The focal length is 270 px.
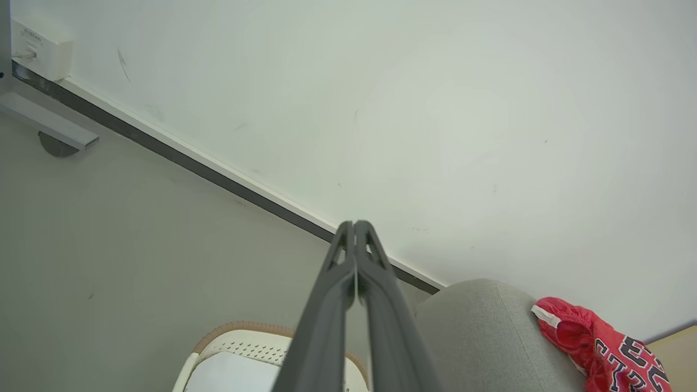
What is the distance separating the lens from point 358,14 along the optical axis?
48.5cm

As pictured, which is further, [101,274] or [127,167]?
[127,167]

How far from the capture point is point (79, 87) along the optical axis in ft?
1.817

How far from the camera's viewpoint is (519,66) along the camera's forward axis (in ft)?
1.741

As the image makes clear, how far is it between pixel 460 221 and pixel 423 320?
12.18 inches

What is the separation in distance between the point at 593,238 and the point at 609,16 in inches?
25.15

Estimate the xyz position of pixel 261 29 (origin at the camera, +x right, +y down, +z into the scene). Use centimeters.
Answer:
(-17.0, -34.4, 50.1)

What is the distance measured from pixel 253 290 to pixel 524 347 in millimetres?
559

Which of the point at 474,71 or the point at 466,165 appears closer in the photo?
the point at 474,71

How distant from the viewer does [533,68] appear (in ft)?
1.742

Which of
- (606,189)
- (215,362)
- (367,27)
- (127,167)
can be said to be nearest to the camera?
(215,362)

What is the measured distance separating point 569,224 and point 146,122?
46.76 inches

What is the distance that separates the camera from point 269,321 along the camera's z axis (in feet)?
1.861

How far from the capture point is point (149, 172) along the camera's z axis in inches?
24.33

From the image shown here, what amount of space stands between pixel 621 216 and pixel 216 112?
1.146 m

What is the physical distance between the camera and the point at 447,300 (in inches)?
25.05

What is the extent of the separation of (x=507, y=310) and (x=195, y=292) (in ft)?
2.077

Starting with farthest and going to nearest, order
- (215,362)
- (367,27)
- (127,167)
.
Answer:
(127,167) → (367,27) → (215,362)

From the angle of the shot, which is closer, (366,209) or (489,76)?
(489,76)

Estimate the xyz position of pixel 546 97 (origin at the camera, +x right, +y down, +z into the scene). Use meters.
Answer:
(0.432, -0.242, 0.565)

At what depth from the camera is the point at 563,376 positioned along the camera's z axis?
0.445 metres

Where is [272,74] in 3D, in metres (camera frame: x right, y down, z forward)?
(-0.161, -0.279, 0.551)

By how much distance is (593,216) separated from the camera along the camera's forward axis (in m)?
0.759
